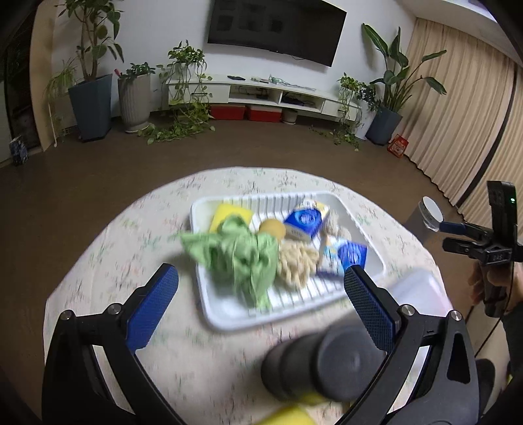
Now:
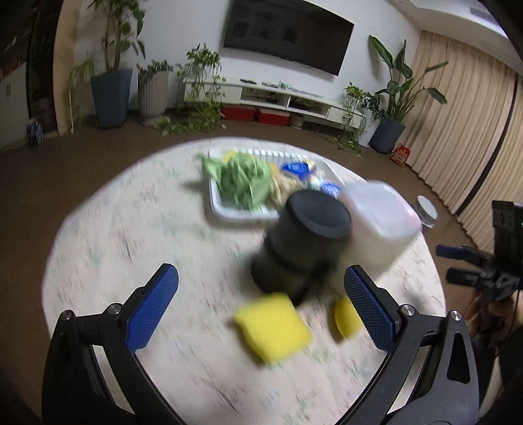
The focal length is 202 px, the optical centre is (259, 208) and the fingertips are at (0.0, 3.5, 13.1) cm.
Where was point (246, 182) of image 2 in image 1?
[245, 275]
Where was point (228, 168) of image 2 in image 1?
[219, 250]
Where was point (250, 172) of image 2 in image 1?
[250, 260]
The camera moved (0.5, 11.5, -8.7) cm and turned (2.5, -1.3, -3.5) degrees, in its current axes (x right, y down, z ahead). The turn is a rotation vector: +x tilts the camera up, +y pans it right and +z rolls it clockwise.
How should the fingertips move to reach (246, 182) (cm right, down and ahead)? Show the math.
Match in image 1: (245, 275)
Lens distortion: small
Corrected for the turn = (245, 275) rotated by (-2.5, 1.3, 3.5) degrees = (245, 284)
Parallax in y = 284 - 182 = 102 px
Pixels from centre = 284 - 208 = 76 px
Depth = (focal length * move down - pixels from centre * move ahead) / parallax = (202 * 11.5 - 76 * (-8.7)) / 102 = (2323 - (-661.2)) / 102 = 2984.2 / 102 = 29.3 cm
Right of the camera = (x - centre x) * depth / focal length = (246 - 259) * 29.3 / 202 = -1.9 cm
Down from the camera = (y - centre y) * depth / focal length = (182 - 208) * 29.3 / 202 = -3.8 cm
From the fingertips = (right, down, depth) - fingertips = (-1.9, -3.8, 29.3) - (0.0, 3.5, 13.1) = (-1.9, -7.3, 16.2) cm
Between the fingers? no
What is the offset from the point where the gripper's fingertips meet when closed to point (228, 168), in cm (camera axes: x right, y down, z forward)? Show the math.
Match in image 1: (219, 250)
Lens distortion: small
Corrected for the turn = (219, 250) rotated by (-2.5, 1.3, 3.5) degrees = (221, 257)
Parallax in y = 257 - 168 = 89 px
Pixels from centre = 257 - 208 = 49 px
Depth = (focal length * move down - pixels from centre * move ahead) / parallax = (202 * 11.5 - 49 * (-8.7)) / 89 = (2323 - (-426.3)) / 89 = 2749.3 / 89 = 30.9 cm
Right of the camera: about -4.9 cm
Down from the camera: about -6.3 cm
From the fingertips = (right, down, depth) - fingertips = (-4.9, -6.3, 30.9) - (0.0, 3.5, 13.1) = (-4.9, -9.8, 17.8) cm
Between the fingers? no
